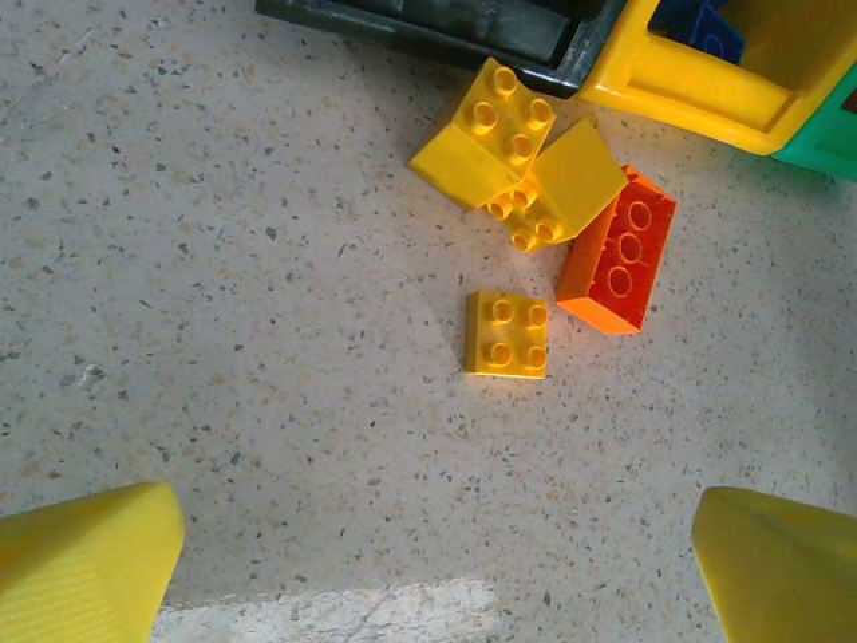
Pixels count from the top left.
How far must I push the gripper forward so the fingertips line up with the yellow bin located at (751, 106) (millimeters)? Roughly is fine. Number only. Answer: 177
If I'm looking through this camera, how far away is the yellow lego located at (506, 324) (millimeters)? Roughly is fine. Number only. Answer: 200
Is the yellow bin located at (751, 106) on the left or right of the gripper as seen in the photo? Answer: right
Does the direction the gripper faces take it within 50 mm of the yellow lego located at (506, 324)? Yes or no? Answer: Yes.
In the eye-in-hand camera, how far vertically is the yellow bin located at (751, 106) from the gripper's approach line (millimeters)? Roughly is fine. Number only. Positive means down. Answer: -54
